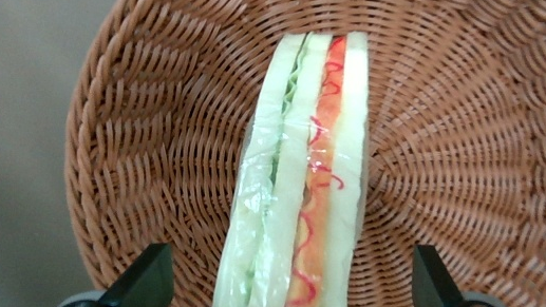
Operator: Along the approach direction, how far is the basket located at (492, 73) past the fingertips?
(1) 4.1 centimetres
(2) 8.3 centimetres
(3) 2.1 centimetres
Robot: (2)
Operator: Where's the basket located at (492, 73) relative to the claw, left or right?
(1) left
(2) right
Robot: (2)
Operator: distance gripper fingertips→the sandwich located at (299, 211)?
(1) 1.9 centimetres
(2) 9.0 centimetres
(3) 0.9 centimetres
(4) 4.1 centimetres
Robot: (1)
